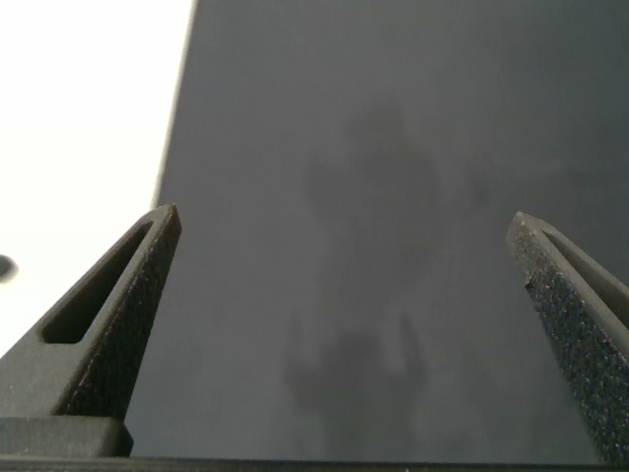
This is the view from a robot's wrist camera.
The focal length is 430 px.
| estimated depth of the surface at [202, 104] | 48.7 centimetres |
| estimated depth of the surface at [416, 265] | 42.9 centimetres |
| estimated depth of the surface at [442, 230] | 43.2 centimetres |
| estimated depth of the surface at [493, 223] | 42.7 centimetres |
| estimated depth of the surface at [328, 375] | 41.9 centimetres |
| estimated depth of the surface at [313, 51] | 48.3 centimetres |
